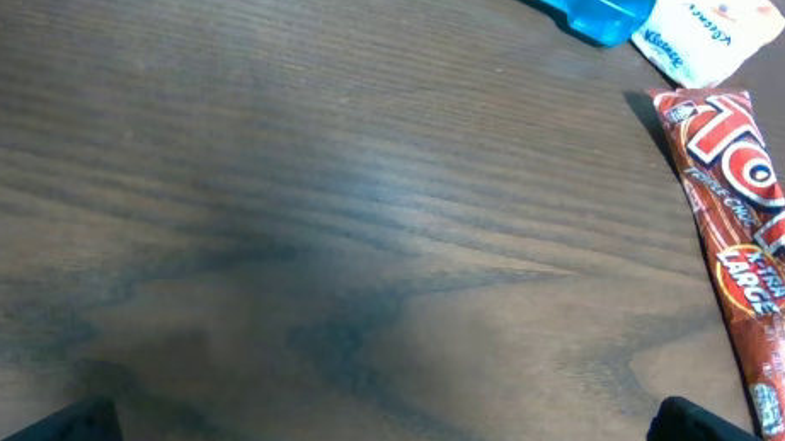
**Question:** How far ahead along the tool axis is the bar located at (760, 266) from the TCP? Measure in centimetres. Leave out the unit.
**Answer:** 13.1

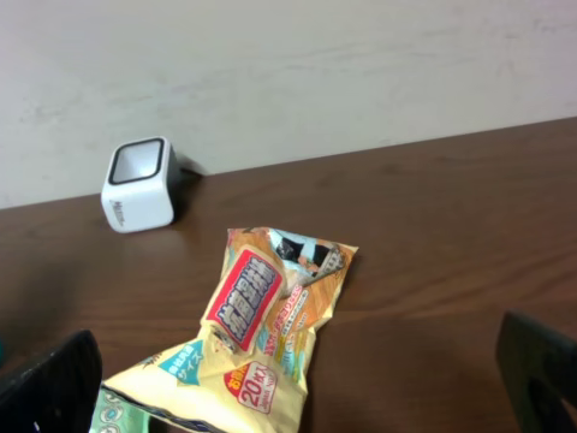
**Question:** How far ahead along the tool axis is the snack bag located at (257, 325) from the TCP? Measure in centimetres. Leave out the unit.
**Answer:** 15.6

